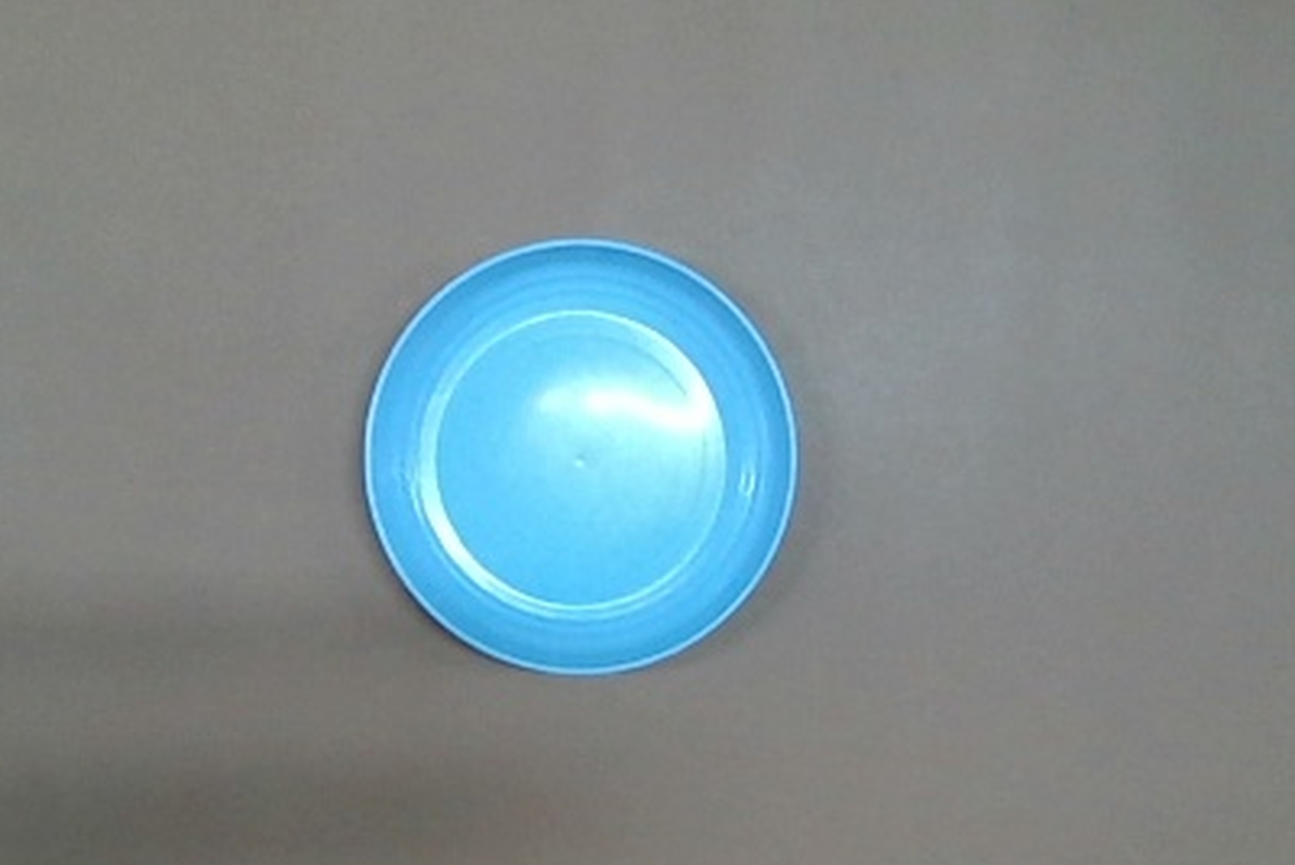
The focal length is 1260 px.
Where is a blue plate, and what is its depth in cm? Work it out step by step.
Location: (581, 416)
Edge pixels: (581, 241), (581, 672)
Span in pixels = 672 - 241 = 431 px
Real span ~ 19.7 cm
Distance from the camera = focal length * real span / span in pixels = 1260 * 19.7 / 431 = 57.6 cm
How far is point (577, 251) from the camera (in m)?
0.56
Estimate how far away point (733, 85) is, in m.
0.58
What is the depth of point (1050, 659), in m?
0.61
